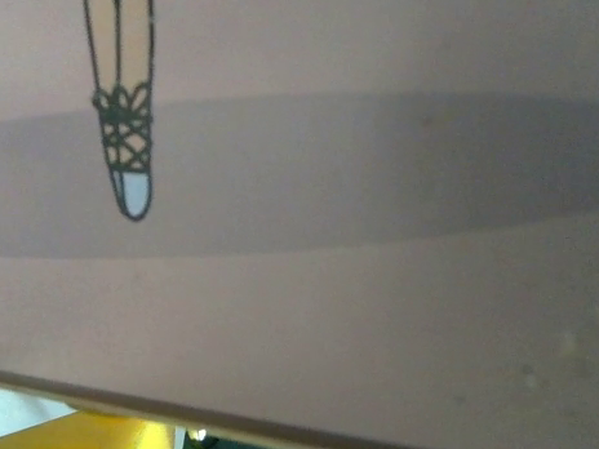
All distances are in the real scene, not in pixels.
<question>how far between pixel <523, 186> and pixel <560, 127></question>
<answer>about 7 mm</answer>
<question>How far from the camera would you say pixel <523, 186> is?</question>
<answer>about 54 mm</answer>
<question>how far away is pixel <457, 132> from the camera in this shot</question>
<answer>about 53 mm</answer>
<question>Depth reading at pixel <389, 96>?</question>
<answer>about 53 mm</answer>
<question>I want to know how far pixel <594, 200> is from pixel <457, 132>.</question>
<answer>about 15 mm</answer>
<question>Which is more close to camera, pixel <560, 127> or pixel <38, 403>?</question>
<answer>pixel <560, 127></answer>
